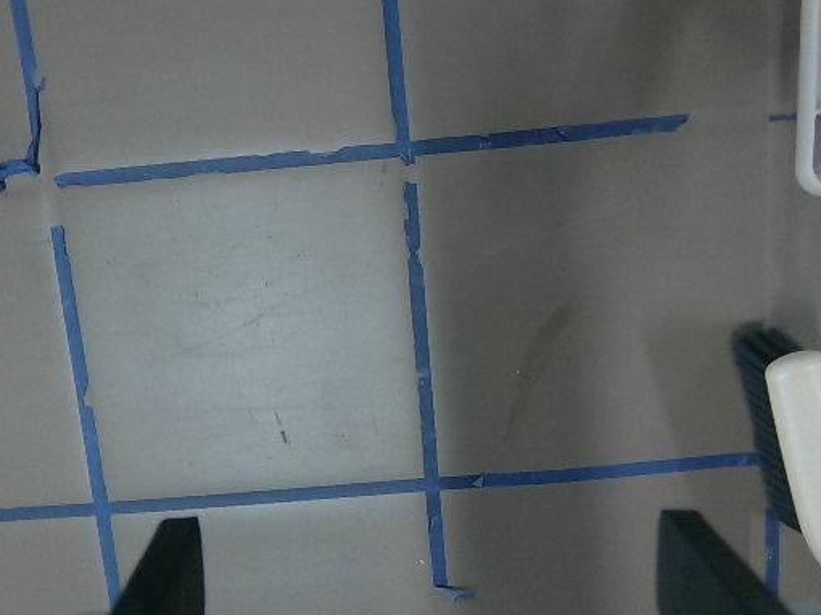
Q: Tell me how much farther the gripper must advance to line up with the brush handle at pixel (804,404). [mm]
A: 294 millimetres.
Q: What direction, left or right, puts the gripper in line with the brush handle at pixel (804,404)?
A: Right.
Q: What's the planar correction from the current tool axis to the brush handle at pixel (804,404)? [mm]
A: Right: 254 millimetres, down: 61 millimetres.
